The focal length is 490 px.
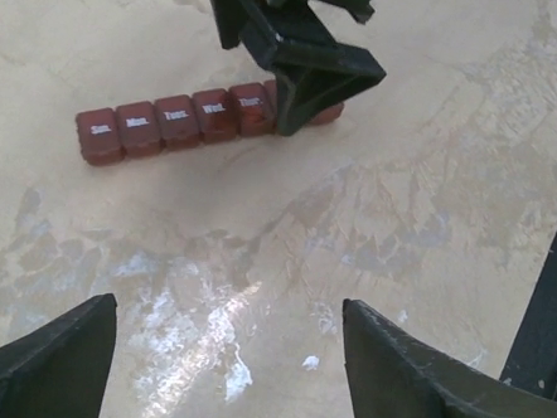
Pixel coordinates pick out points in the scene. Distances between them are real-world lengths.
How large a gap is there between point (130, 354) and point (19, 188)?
14.8 cm

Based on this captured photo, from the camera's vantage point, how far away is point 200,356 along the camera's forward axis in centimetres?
30.0

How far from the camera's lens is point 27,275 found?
12.25 inches

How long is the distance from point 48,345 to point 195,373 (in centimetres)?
20.9

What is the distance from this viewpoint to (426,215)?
37.0 cm

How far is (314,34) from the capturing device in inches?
9.67

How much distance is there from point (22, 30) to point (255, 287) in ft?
0.992

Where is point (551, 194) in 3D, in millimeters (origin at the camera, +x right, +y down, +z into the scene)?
(214, -11, 394)

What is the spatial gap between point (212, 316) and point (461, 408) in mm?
255

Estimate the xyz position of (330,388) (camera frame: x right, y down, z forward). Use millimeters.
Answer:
(32, 111, 300)

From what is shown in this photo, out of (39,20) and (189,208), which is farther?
(39,20)

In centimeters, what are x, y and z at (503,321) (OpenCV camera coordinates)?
(15.3, 7.7, 33.7)

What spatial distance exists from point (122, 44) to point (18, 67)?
8.7 cm

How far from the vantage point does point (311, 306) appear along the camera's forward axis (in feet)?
1.066

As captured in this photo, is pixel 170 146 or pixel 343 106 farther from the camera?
pixel 343 106

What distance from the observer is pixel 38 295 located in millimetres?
306

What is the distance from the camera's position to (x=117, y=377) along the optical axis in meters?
0.288

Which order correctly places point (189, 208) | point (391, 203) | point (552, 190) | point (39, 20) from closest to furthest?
point (189, 208) → point (391, 203) → point (552, 190) → point (39, 20)

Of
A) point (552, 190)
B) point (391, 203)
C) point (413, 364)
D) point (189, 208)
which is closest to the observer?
point (413, 364)

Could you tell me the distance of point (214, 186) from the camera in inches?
14.21

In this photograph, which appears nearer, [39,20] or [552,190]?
[552,190]

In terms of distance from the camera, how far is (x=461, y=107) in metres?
0.428

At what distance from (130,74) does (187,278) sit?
0.187 metres
